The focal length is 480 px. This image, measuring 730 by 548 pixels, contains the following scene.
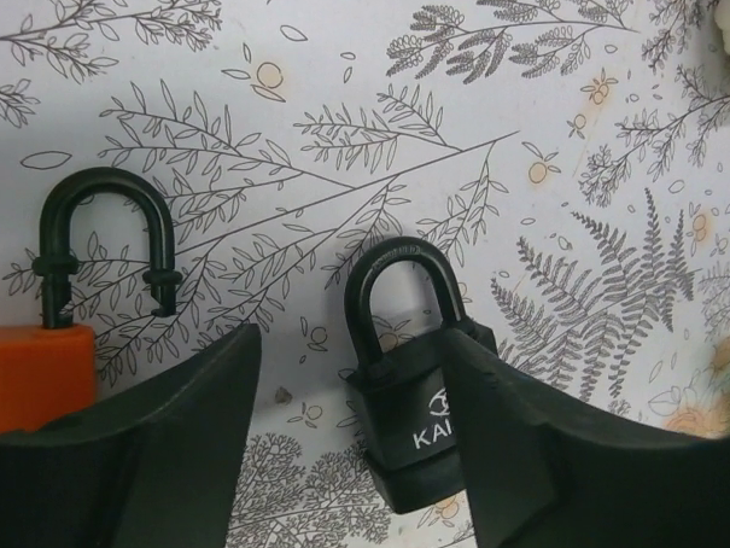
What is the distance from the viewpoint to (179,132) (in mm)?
132

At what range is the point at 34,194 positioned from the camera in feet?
0.40

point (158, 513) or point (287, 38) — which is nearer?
point (158, 513)

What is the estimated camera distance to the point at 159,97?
12.8 centimetres

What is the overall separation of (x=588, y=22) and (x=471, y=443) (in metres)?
0.16

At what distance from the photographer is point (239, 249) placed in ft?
0.47

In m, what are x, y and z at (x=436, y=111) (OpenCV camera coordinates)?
(0.024, -0.055, 0.162)

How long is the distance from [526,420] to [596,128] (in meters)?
0.16

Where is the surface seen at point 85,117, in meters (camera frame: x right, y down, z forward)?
(-0.073, -0.041, 0.122)

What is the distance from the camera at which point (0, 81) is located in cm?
11.3

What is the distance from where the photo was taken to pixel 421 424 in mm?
154

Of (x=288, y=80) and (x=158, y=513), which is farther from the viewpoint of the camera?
(x=288, y=80)

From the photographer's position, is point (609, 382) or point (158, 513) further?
point (609, 382)

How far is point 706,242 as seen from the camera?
236 millimetres

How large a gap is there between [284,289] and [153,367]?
0.05 m

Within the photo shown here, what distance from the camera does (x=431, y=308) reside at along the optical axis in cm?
17.8

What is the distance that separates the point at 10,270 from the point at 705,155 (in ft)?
0.91
